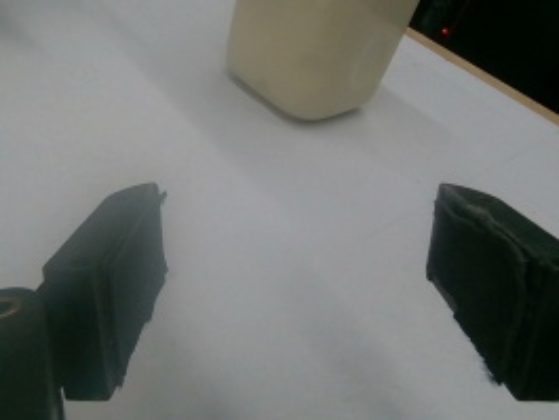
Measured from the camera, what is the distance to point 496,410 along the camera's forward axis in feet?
0.53

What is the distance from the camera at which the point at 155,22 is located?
31.7cm

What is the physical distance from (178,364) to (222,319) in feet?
0.07

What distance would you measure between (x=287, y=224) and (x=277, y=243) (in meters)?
0.01

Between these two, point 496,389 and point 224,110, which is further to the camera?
point 224,110

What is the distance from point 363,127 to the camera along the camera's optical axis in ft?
0.95

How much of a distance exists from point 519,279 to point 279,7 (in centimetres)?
20.1

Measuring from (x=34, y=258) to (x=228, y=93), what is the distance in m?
0.16

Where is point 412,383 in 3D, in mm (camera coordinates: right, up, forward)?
(45, -59, 159)

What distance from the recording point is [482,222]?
0.09 meters

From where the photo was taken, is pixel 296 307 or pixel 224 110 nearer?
pixel 296 307

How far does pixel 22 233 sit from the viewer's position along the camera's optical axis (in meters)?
0.16

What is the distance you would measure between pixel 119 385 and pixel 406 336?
0.12m

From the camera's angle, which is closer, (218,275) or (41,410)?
(41,410)

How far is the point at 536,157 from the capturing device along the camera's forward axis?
1.093 ft

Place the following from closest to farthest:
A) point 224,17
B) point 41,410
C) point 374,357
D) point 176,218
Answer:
point 41,410, point 374,357, point 176,218, point 224,17

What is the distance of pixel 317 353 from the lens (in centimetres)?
15.7

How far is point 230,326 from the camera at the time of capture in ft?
0.51

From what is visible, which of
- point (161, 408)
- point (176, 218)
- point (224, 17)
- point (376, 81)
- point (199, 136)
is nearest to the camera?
point (161, 408)

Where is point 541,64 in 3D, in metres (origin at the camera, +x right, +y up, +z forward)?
(0.841, 0.470, 1.497)

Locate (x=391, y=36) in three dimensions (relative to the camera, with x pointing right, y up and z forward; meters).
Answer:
(0.062, 0.097, 0.257)

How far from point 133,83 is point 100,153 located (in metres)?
0.07

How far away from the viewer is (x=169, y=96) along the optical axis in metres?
0.25
